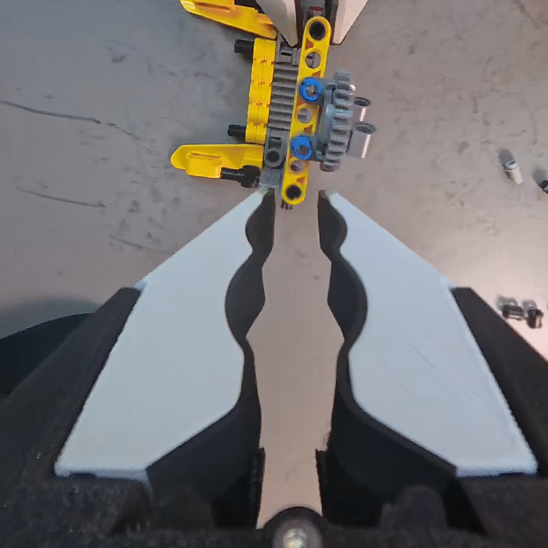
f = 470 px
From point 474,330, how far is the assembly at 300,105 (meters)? 0.08 m
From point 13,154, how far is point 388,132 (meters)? 0.16 m
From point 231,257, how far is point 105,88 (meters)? 0.12 m
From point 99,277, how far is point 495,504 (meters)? 0.21 m
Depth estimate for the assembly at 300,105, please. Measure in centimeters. 13 cm
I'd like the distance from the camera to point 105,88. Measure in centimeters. 19 cm
